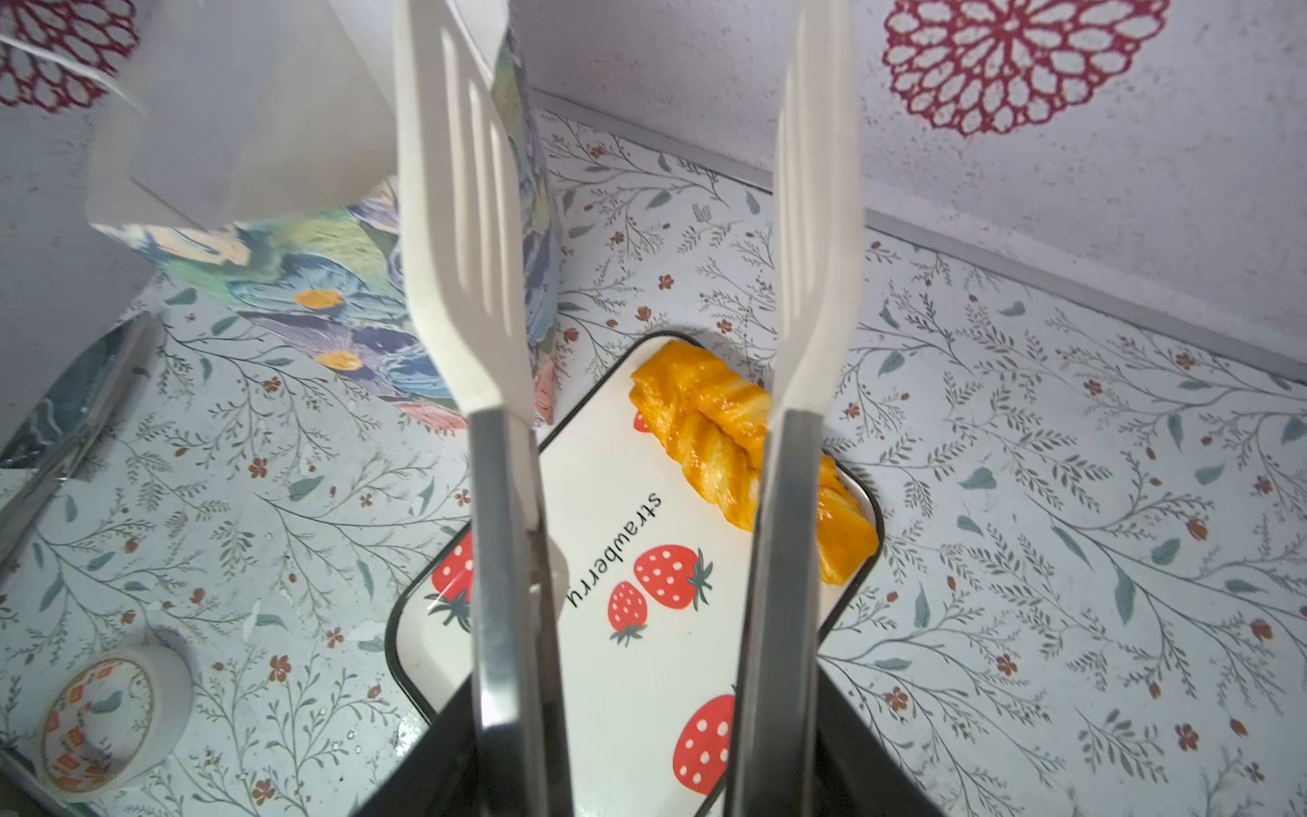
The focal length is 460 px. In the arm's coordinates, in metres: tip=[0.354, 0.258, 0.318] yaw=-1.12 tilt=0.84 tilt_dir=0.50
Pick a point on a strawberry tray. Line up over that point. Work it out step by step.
Strawberry tray: at (651, 571)
Going straight down, the gripper lands at: (667, 610)
Gap right in the image ≈ -0.013 m
Gap up in the image ≈ 0.028 m
Image right, in the arm's axes = (cos(yaw), sin(yaw)) = (cos(-1.12), sin(-1.12)) = (0.436, -0.900)
Image up, in the arm's axes = (-sin(yaw), cos(yaw)) = (0.900, 0.436)
Move = gap right × image right + gap up × image up = -0.013 × (0.436, -0.900) + 0.028 × (0.900, 0.436) = (0.020, 0.024) m
Goal = tip + move = (0.354, 0.258) + (0.020, 0.024) = (0.374, 0.282) m
Length of the move = √(0.020² + 0.024²) = 0.031 m
Lined up already (within 0.02 m)? 0.031 ≥ 0.02, so no
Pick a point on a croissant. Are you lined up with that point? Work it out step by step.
Croissant: at (701, 406)
Going straight down, the gripper lands at: (667, 610)
Gap right in the image ≈ 0.030 m
Gap up in the image ≈ 0.150 m
Image right, in the arm's axes = (cos(yaw), sin(yaw)) = (cos(-1.12), sin(-1.12)) = (0.436, -0.900)
Image up, in the arm's axes = (-sin(yaw), cos(yaw)) = (0.900, 0.436)
Move = gap right × image right + gap up × image up = 0.030 × (0.436, -0.900) + 0.150 × (0.900, 0.436) = (0.148, 0.038) m
Goal = tip + move = (0.354, 0.258) + (0.148, 0.038) = (0.502, 0.296) m
Length of the move = √(0.148² + 0.038²) = 0.153 m
Lined up (within 0.02 m)? 0.153 ≥ 0.02, so no
